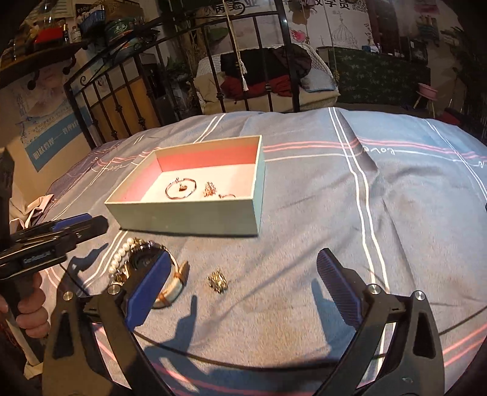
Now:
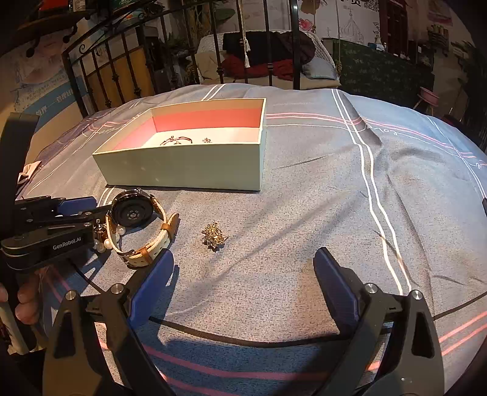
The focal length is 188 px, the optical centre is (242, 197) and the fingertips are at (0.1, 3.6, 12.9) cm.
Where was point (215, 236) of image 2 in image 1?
[219, 281]
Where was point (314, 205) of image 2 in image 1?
[306, 248]
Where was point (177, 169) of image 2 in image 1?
[184, 219]
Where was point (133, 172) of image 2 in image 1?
[144, 220]
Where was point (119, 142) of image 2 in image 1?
[128, 188]
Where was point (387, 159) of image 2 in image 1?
[383, 184]
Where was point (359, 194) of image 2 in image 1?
[351, 229]
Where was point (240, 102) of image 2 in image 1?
[237, 141]
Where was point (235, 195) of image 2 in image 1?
[236, 240]
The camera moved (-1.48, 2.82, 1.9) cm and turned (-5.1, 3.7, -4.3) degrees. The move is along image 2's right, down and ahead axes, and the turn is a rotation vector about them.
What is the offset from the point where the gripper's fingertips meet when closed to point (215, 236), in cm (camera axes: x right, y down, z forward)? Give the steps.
Match in image 1: (219, 281)
Lens distortion: too large to triangulate
Depth by eye ≈ 13.0 cm
Right of the camera = (x - centre x) × depth / focal length = (215 - 242) × 13.0 / 188 = -1.9 cm
Down from the camera = (y - centre y) × depth / focal length = (236 - 197) × 13.0 / 188 = 2.7 cm
Offset = (right, down, depth) - fingertips = (-1.9, 2.7, 13.0) - (0.1, 3.6, 12.9) = (-2.0, -0.9, 0.1) cm
Between the fingers? maybe
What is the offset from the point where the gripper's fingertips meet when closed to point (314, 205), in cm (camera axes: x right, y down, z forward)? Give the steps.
Match in image 1: (306, 248)
Lens distortion: too large to triangulate
Depth by eye ≈ 14.6 cm
Right of the camera ≈ 5.9 cm
Down from the camera ≈ 0.7 cm
Offset = (right, down, depth) - fingertips = (5.9, 0.7, 14.6) - (0.1, 3.6, 12.9) = (5.8, -2.9, 1.7) cm
Between the fingers? no
